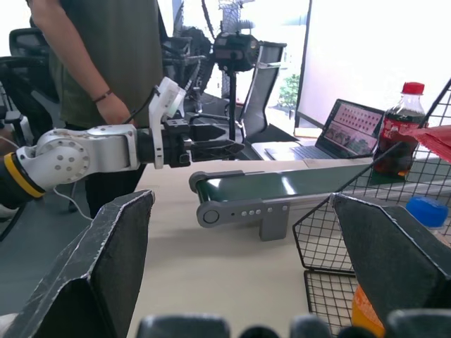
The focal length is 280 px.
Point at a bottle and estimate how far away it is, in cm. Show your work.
Position in the image: (406, 115)
Endpoints: (388, 175), (413, 82)
Apparent span = √((413 − 388)² + (175 − 82)²) = 96 px
True span ≈ 16.3 cm
Distance = focal length × true span / apparent span = 280 × 16.3 / 96 = 47.5 cm
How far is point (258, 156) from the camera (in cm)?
111.0
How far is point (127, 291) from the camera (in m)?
0.074
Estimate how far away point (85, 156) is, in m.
0.333
